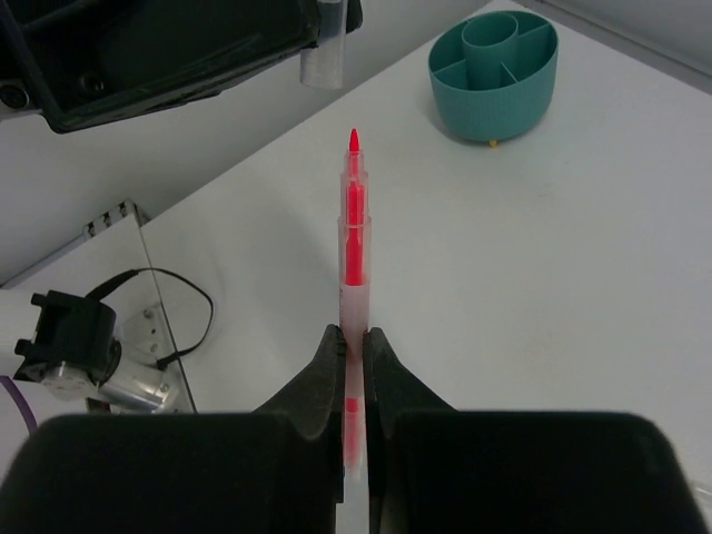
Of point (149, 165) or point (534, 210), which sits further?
point (149, 165)

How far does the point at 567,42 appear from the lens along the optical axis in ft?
2.012

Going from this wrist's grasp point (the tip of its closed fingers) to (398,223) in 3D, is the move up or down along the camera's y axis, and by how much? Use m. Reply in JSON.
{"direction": "up", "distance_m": 0.081}

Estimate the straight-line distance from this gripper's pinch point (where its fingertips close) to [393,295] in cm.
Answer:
34.2

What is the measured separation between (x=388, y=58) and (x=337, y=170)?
0.311 metres

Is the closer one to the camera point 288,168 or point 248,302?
point 248,302

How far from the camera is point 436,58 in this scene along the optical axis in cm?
53.7

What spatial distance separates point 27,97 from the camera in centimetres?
12.1

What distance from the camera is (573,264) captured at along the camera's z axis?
447 mm

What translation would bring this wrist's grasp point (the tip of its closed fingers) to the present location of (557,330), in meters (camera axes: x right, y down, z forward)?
(0.190, 0.035, 0.269)

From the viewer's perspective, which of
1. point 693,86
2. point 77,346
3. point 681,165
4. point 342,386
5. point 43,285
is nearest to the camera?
point 342,386

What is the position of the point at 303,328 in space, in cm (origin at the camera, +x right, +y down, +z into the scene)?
(-6.6, 6.7, 49.9)

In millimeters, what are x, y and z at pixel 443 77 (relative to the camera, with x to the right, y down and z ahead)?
(98, -230, 520)

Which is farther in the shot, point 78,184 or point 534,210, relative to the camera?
point 78,184

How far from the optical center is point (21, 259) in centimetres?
71.2

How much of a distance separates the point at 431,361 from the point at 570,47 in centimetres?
49.1

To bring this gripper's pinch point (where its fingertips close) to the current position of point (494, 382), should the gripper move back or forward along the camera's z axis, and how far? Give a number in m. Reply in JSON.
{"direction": "forward", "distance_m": 0.262}

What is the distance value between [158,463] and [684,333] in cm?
46.7

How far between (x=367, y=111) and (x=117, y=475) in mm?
676

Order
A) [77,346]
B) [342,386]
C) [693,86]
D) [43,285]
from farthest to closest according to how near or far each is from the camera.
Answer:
[43,285] → [693,86] → [77,346] → [342,386]

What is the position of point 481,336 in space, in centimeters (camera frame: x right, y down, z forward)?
(12.0, 6.7, 43.7)

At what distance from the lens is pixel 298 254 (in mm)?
557

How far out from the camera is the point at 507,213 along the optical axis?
50.0 cm

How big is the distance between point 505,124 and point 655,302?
0.830 ft

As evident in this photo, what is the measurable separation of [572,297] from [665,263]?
9.4cm

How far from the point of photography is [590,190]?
48.5 cm

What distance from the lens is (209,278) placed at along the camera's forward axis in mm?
578
